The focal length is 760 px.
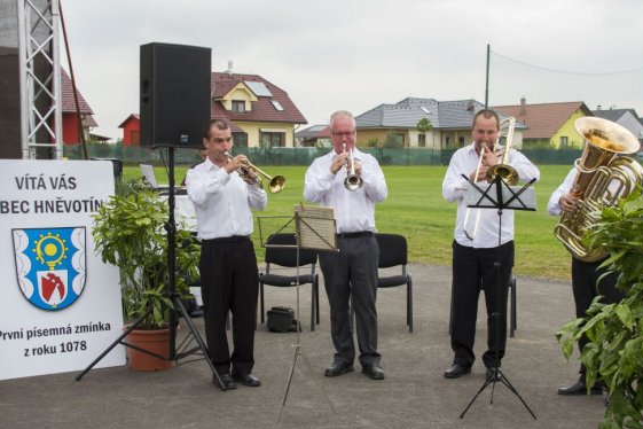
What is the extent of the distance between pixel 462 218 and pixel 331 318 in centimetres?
132

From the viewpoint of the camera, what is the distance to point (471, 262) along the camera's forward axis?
5.84 m

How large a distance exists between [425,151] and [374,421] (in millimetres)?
38419

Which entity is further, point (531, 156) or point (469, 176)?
point (531, 156)

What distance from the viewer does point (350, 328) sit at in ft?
20.0

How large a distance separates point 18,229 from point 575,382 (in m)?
4.49

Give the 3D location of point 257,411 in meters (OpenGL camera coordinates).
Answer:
(-0.44, -1.33, -5.13)

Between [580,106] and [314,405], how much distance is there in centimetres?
1670

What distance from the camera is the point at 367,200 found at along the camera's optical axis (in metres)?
6.00

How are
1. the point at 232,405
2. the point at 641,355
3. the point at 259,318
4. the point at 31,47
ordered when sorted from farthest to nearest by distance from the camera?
the point at 259,318 > the point at 31,47 > the point at 232,405 > the point at 641,355

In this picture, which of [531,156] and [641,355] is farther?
[531,156]

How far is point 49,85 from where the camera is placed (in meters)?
7.00

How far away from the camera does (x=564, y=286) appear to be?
32.3 feet

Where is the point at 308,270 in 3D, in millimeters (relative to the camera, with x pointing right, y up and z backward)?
(-170, -754, -10261)

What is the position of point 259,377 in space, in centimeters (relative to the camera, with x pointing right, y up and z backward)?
(-49, -129, -598)

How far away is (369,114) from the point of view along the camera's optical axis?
5438 cm

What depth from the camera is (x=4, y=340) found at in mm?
5940

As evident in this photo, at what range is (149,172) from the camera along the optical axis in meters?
9.70

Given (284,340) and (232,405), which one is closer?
(232,405)

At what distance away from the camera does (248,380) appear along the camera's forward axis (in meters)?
5.74

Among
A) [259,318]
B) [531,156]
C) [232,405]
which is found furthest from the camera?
[531,156]

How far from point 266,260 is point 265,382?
2.25 meters

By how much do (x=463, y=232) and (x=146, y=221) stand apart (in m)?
2.52
